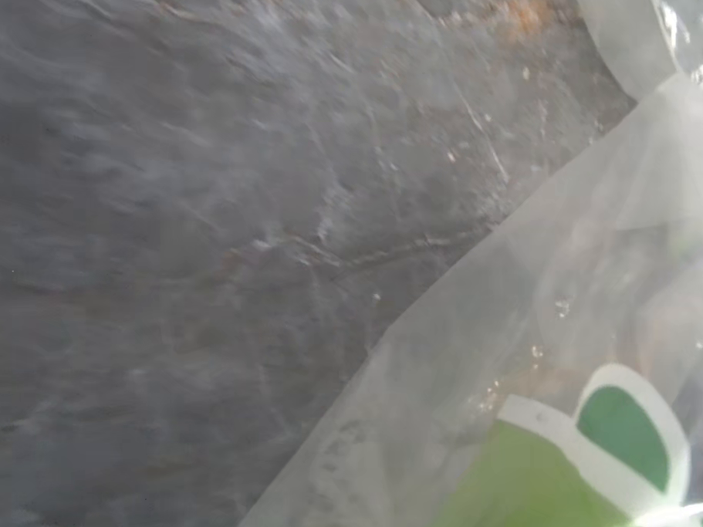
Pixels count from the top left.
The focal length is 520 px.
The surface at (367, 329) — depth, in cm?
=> approximately 12.9 centimeters
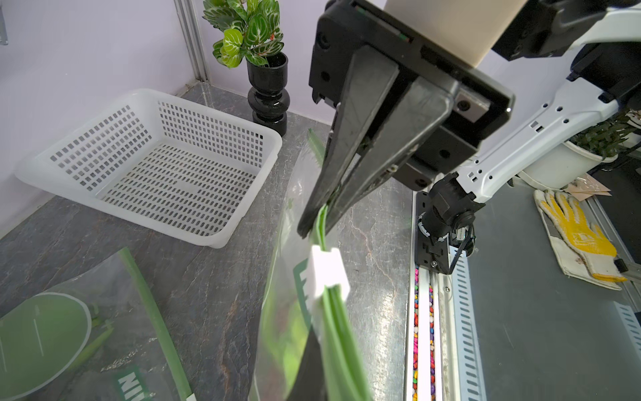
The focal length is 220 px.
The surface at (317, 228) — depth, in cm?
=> approximately 8.8 centimeters
